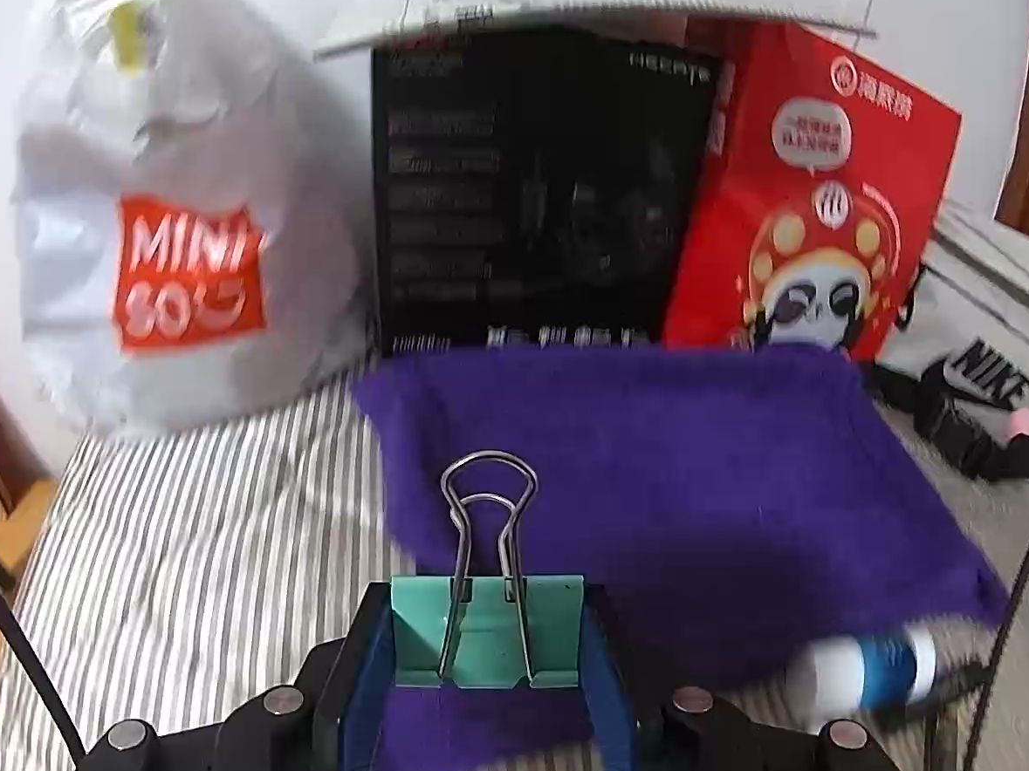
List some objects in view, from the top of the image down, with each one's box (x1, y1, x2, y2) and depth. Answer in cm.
red paper bag: [663, 23, 960, 359]; 27.6 cm
black box: [372, 29, 719, 354]; 29.3 cm
white and blue bottle: [785, 626, 936, 733]; 18.1 cm

